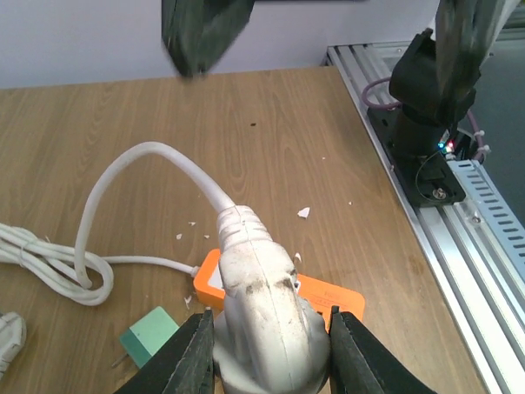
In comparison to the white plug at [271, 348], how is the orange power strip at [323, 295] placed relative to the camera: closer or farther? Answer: Farther
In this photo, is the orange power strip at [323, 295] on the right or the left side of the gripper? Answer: Right
